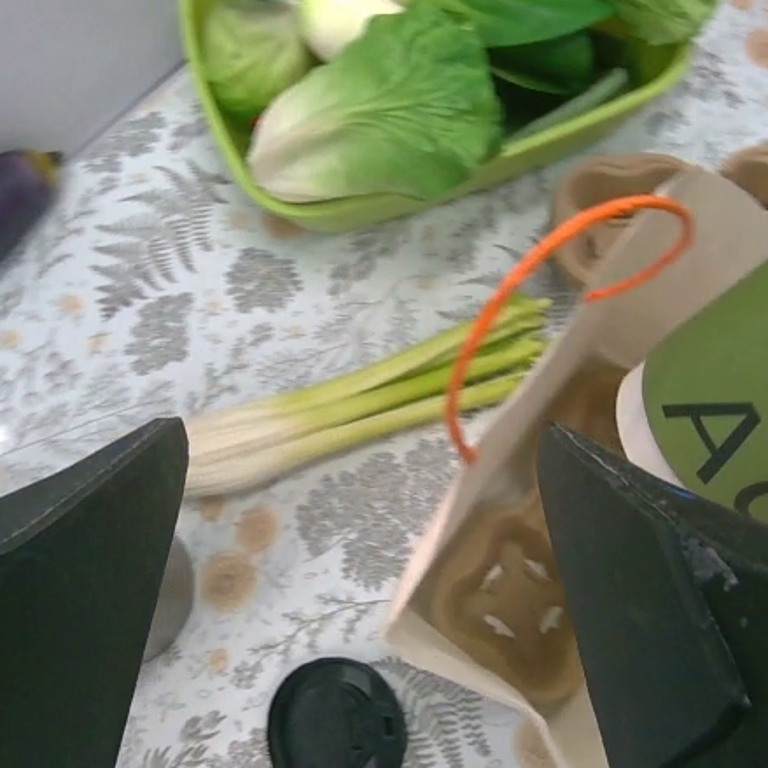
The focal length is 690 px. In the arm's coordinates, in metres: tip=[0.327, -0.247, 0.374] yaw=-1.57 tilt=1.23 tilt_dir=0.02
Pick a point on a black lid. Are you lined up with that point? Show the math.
Black lid: pixel (336, 716)
Going straight down, the gripper lands at: (403, 551)
Gap right in the picture ≈ -0.045 m
Gap up in the picture ≈ -0.104 m
Picture right, in the arm's axes = (cos(yaw), sin(yaw)) = (cos(-1.57), sin(-1.57)) = (0.001, -1.000)
Picture up, in the arm's axes = (-sin(yaw), cos(yaw)) = (1.000, 0.001)
Move = gap right · picture right + gap up · picture up = -0.045 · (0.001, -1.000) + (-0.104) · (1.000, 0.001) = (-0.104, 0.045) m
New position = tip + move = (0.327, -0.247) + (-0.104, 0.045) = (0.223, -0.202) m
Distance to move = √((-0.104)² + 0.045²) = 0.113 m
Lined up (within 0.02 m)? 0.113 ≥ 0.02, so no
